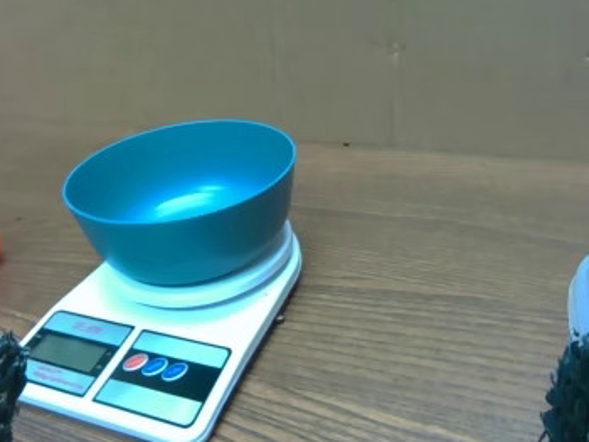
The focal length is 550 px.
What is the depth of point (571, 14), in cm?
52.2
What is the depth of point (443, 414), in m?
0.31
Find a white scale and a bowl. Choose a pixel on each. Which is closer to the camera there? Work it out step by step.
White scale: at (142, 348), depth ≈ 34.6 cm
Bowl: at (175, 195), depth ≈ 47.0 cm
Compare the depths: 34.6 < 47.0
Closer: white scale
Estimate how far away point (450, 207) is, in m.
0.51
